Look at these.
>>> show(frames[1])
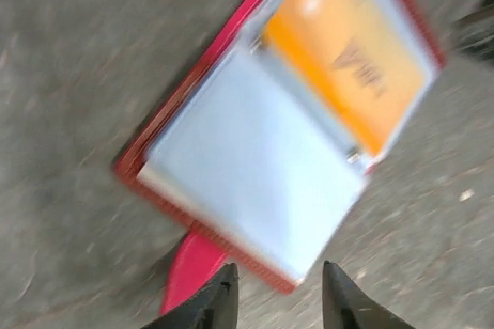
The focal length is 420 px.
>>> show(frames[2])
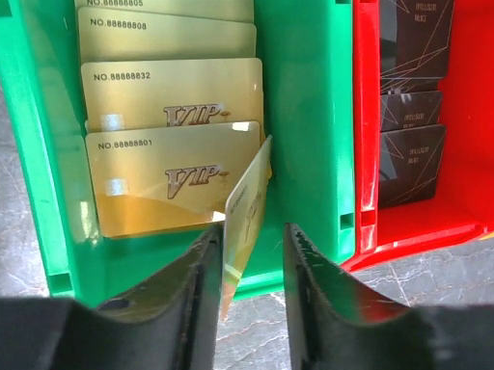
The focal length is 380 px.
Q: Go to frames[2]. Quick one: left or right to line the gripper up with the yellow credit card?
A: Left.
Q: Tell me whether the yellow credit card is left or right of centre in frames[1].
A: Right.
